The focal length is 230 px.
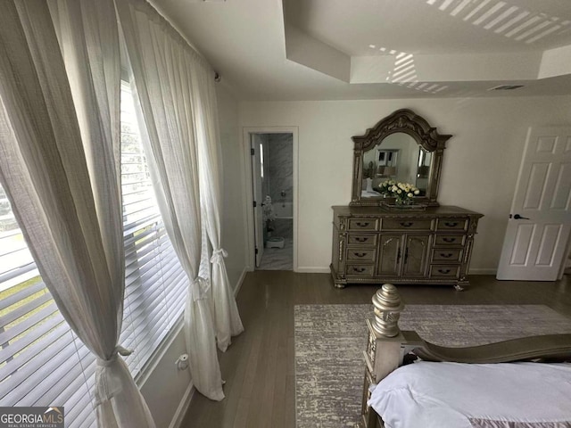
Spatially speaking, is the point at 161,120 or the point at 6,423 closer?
the point at 6,423

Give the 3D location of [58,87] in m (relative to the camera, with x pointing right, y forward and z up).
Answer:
(-0.64, 0.65, 0.35)

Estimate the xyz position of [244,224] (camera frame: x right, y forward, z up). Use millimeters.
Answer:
(-597, 3410, -151)

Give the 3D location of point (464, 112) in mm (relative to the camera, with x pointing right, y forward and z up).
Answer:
(2340, 3035, 1325)

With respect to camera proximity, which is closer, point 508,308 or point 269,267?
point 508,308

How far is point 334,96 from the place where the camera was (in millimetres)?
2916

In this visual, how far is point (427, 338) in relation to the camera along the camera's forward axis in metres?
2.22

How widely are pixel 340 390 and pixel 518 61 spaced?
3408 millimetres

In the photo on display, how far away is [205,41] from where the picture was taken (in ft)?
5.04

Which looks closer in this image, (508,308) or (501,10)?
(501,10)

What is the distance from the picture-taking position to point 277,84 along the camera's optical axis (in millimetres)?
2406

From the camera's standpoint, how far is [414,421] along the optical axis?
855mm

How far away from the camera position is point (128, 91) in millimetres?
1188

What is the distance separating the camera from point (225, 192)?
2539 mm

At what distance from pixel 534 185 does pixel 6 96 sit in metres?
4.59

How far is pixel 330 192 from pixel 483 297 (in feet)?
7.59

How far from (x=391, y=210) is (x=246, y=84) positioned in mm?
2276

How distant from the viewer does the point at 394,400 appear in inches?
38.3

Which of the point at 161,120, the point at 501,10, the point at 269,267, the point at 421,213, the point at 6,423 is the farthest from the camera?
the point at 269,267

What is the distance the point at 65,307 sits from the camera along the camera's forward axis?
2.29ft

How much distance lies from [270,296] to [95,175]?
248 cm

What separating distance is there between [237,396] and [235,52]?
2.50 m

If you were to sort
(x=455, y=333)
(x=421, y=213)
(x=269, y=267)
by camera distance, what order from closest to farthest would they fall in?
1. (x=455, y=333)
2. (x=421, y=213)
3. (x=269, y=267)
